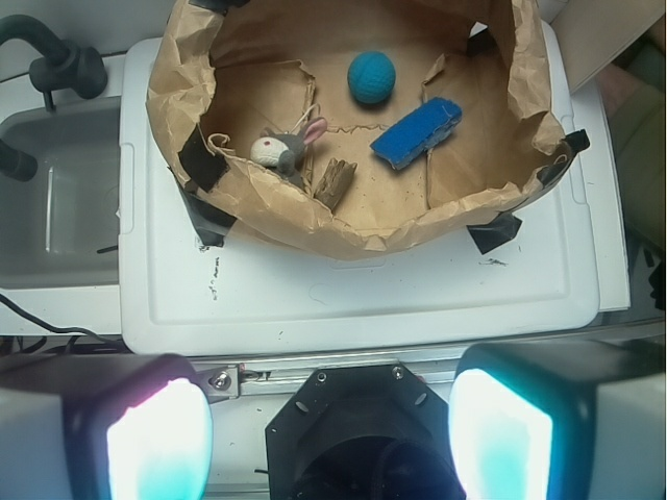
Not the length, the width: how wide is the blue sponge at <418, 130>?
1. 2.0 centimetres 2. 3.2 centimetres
2.
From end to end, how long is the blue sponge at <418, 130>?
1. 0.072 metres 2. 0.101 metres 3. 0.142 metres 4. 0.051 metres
1.
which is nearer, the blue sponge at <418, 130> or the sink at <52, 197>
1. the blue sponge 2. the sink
1.
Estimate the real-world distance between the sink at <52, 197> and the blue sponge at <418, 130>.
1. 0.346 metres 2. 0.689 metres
1.
